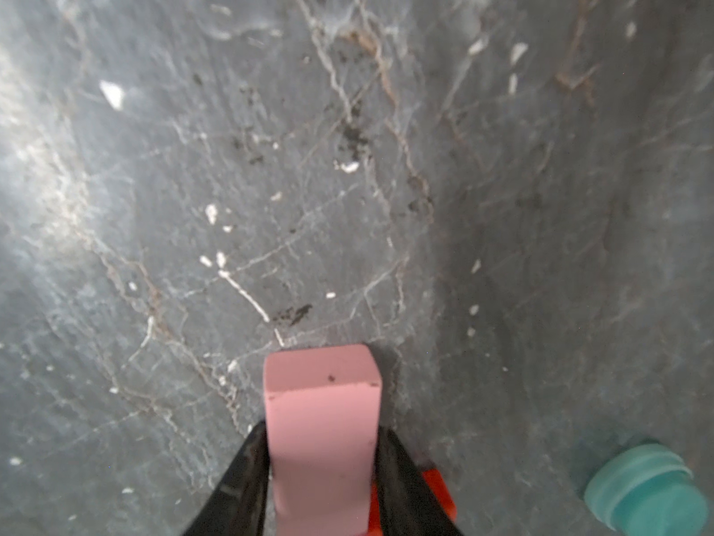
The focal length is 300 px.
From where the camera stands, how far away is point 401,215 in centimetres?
8.0

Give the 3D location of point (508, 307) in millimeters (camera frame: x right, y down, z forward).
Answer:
(47, 12, 101)

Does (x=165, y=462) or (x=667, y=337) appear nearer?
(x=165, y=462)

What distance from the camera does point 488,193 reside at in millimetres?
85

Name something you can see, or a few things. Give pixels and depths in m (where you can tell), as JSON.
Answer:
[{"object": "light pink block", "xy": [322, 404], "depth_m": 0.076}, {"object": "teal hourglass", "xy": [642, 482], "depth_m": 0.136}, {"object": "red block", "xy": [441, 490]}]

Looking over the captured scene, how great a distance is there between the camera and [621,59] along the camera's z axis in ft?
0.265

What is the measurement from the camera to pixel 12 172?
5.5 centimetres

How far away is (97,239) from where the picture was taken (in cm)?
6.3

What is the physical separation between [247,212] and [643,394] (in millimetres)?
168

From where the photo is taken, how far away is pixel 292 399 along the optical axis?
0.074 meters

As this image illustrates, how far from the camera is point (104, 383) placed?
0.075 m

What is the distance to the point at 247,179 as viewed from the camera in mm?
67

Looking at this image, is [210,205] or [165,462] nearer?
[210,205]

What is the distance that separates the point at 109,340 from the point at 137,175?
0.041 meters

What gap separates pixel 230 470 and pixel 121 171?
0.070 metres

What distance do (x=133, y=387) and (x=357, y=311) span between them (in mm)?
66

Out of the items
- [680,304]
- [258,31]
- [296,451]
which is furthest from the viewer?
[680,304]

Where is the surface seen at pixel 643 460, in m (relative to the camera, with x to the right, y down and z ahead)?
(0.119, 0.075, 0.139)
